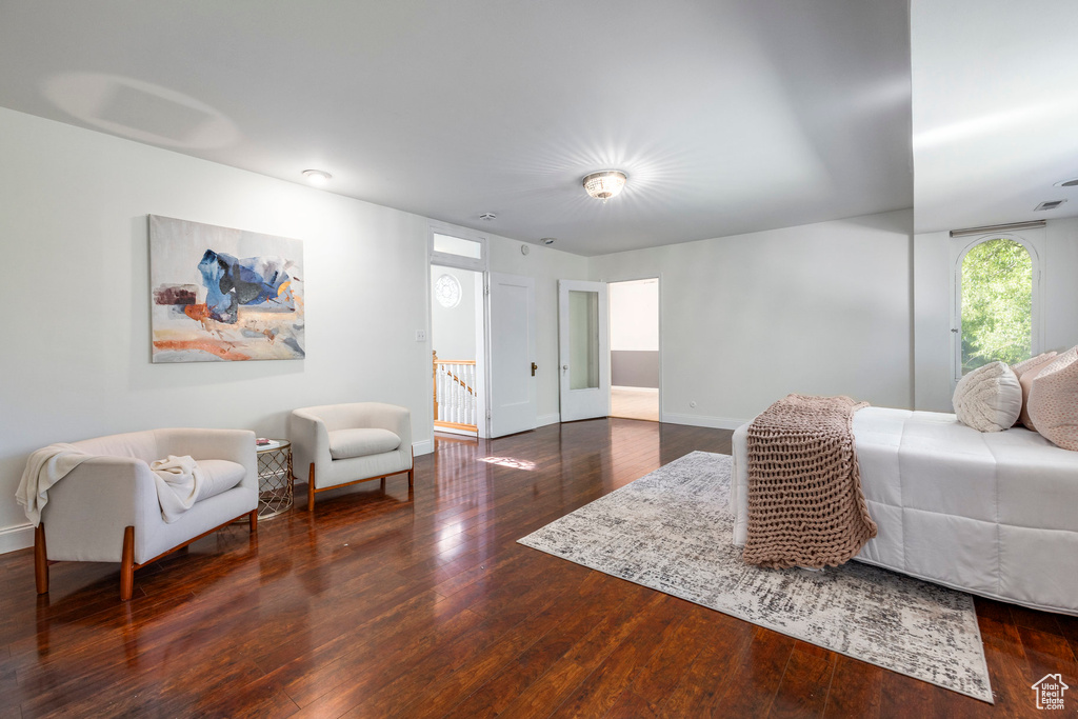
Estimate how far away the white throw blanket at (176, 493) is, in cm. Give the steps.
Endpoints: (162, 458), (177, 519)
Real size ≈ 32.8 cm
Size in pixels = sqrt((177 - 162)^2 + (519 - 458)^2) = 63 px
Focal length ≈ 470 px
Distance = focal length * real size / size in pixels = 470 * 32.8 / 63 = 244.7 cm
